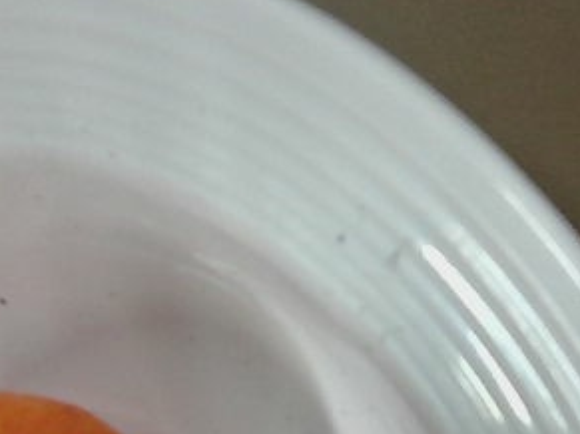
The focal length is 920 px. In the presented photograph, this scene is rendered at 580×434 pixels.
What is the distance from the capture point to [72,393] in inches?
6.84

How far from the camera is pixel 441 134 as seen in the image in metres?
0.10

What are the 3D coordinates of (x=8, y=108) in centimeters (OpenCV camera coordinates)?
(-4.1, -1.6, 14.4)

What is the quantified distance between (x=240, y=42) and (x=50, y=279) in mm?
67

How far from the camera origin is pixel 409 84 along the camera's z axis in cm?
10.7

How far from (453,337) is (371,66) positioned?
0.110 feet

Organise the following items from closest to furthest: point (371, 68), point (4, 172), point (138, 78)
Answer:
point (371, 68) < point (138, 78) < point (4, 172)

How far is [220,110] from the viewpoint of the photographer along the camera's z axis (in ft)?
0.41

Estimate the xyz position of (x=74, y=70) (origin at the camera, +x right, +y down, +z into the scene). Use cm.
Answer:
(-3.0, -2.0, 13.6)

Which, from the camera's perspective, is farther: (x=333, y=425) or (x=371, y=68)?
(x=333, y=425)

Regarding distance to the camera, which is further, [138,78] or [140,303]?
[140,303]

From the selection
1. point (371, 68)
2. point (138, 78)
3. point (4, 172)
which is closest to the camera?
point (371, 68)

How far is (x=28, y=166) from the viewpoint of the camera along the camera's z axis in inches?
5.82

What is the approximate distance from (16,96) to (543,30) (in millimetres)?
77

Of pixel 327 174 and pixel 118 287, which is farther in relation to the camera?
pixel 118 287

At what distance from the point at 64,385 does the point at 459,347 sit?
3.59 inches

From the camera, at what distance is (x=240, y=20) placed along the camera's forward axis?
119 mm

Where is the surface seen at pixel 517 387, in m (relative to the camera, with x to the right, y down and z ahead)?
(0.027, 0.020, 0.106)

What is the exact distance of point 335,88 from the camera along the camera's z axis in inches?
4.43

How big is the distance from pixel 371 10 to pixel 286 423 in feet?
0.22

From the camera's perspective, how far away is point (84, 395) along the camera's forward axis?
172 mm

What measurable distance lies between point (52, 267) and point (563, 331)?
9.5cm

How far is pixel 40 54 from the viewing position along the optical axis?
5.43 inches
